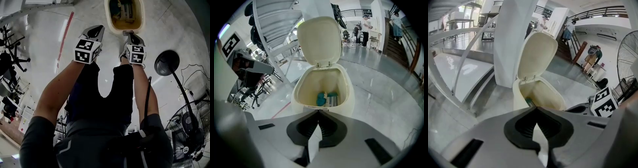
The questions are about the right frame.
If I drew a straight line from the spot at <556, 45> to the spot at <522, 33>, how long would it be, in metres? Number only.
0.290
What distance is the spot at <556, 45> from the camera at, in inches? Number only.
8.9
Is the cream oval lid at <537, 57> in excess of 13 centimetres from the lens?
Yes.
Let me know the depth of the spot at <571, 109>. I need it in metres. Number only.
0.202
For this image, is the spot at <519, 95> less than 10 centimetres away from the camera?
No.
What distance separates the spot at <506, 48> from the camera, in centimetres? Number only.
39.2
